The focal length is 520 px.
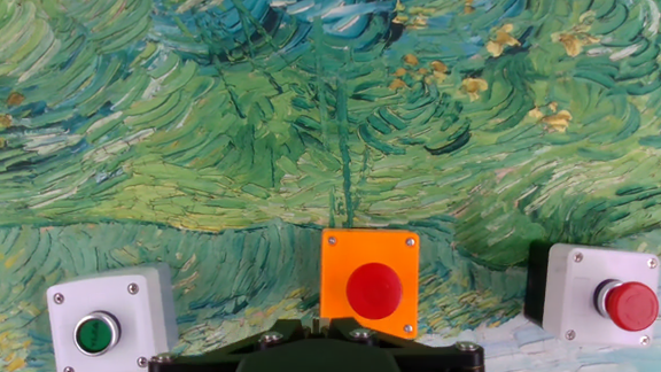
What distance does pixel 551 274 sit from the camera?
0.413 m

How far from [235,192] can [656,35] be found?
0.395m

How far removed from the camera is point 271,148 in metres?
0.445

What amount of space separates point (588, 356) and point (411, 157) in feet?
0.770

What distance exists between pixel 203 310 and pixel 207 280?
2.6 centimetres

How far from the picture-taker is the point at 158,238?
0.438m

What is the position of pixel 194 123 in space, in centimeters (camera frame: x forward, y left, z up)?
(44.0, 11.6, 5.3)

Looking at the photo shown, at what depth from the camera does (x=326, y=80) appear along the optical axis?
1.473 feet

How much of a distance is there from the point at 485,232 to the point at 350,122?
0.153 m

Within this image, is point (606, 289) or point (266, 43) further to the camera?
point (266, 43)

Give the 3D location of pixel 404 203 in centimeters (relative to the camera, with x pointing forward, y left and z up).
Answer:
(45.2, -6.4, -1.6)

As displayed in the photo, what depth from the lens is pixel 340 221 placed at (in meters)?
0.448

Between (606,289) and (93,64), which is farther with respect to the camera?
(93,64)

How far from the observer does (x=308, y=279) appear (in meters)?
0.445

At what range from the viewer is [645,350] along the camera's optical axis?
0.464 meters

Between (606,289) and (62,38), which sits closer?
(606,289)

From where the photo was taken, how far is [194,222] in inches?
17.34

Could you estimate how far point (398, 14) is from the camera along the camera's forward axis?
45.2cm

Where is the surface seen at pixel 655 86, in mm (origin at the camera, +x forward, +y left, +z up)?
(465, -287, 87)

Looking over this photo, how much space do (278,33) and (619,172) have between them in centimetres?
32.2

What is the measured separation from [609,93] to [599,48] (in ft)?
0.132
